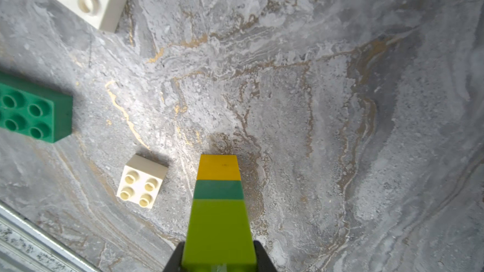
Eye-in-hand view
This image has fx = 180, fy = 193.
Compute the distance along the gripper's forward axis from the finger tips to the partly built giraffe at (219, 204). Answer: 1.5 centimetres
